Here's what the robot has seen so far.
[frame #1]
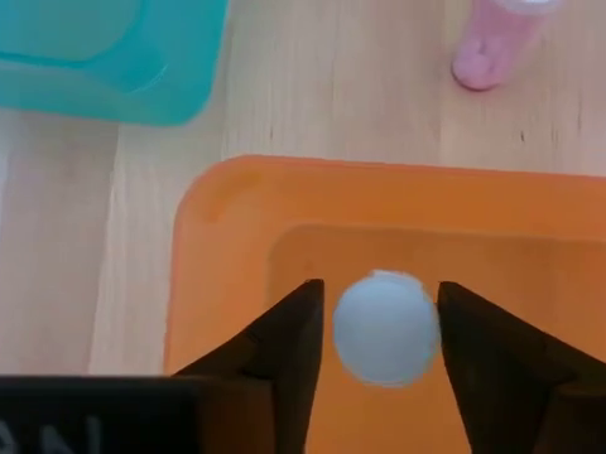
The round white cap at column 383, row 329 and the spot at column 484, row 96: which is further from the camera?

The spot at column 484, row 96 is further away.

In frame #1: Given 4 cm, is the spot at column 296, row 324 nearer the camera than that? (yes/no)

No.

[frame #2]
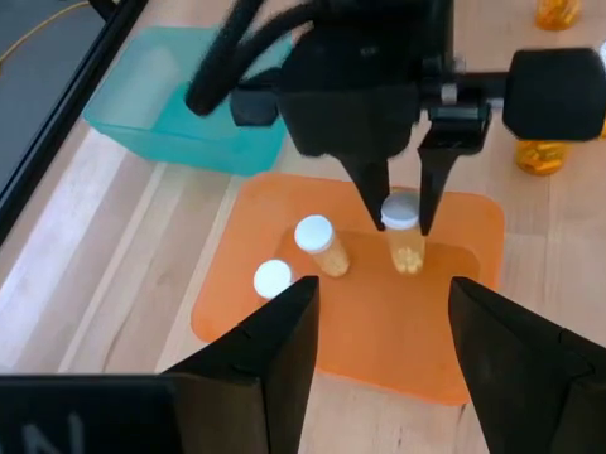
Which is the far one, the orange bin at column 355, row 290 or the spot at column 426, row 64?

The orange bin at column 355, row 290 is more distant.

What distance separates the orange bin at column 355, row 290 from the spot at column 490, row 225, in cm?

I'd say 11.4 cm.

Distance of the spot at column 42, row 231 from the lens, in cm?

Roughly 46.0 cm.

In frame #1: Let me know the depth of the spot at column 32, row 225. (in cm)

About 19.1 cm from the camera.

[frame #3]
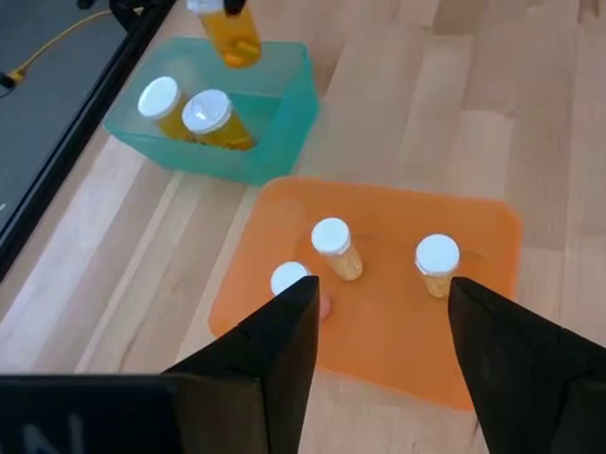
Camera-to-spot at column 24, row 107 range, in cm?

Maybe 226.5 cm.

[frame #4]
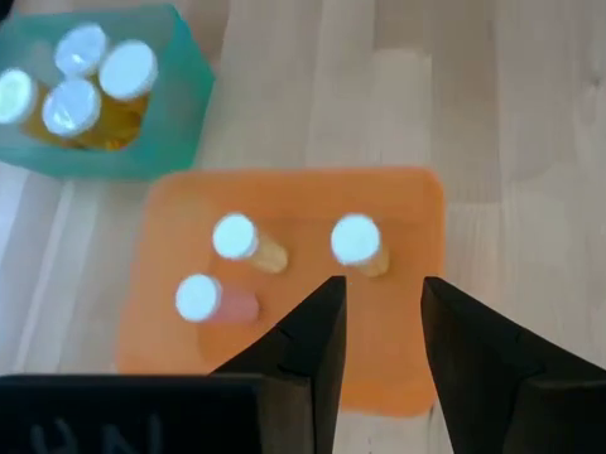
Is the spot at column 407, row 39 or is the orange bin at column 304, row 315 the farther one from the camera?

The spot at column 407, row 39 lies farther out.

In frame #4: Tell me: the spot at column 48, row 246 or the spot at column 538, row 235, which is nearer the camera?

The spot at column 538, row 235 is nearer the lens.

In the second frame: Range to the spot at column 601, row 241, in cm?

Depth: 27.6 cm.

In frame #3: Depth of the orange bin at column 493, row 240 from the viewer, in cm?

Somewhere near 28.2 cm.

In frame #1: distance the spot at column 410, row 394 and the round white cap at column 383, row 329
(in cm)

Around 8.0 cm.

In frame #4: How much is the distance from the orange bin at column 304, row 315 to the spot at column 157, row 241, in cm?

It comes to 21.9 cm.

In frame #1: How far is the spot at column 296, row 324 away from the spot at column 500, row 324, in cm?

I'd say 3.9 cm.

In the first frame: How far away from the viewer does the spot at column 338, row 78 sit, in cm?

The depth is 17.9 cm.

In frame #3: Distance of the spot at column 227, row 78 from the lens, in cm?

Estimated at 46.5 cm.

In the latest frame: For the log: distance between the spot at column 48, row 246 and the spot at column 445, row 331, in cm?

Roughly 39.4 cm.

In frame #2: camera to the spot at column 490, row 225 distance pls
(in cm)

26.6 cm or so.

